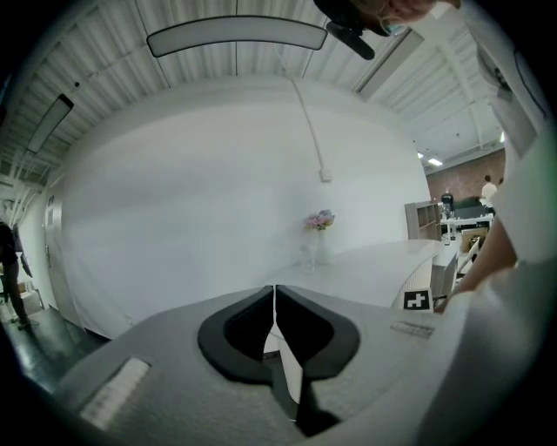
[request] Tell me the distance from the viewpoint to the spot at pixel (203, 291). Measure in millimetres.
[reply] Around 709 mm
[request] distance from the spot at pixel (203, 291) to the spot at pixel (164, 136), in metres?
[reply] Around 1.18 m
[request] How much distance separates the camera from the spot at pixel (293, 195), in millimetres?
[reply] Around 856 mm
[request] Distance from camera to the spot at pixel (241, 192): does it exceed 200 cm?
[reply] No
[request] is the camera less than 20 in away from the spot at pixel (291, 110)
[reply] No
